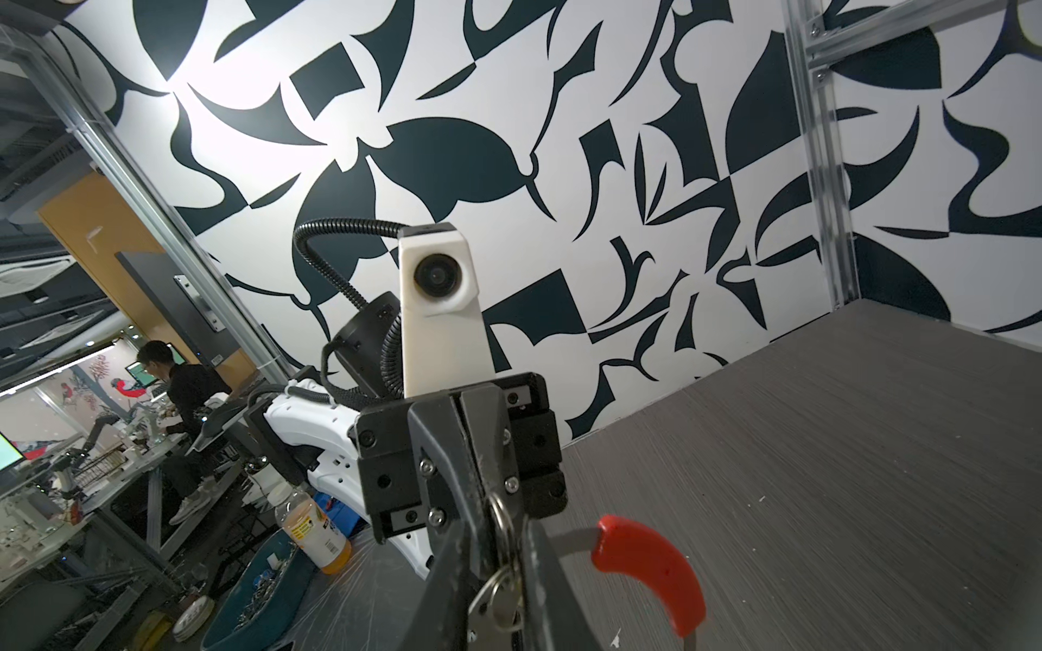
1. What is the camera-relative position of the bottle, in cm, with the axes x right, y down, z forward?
(-37.0, 33.9, 69.6)
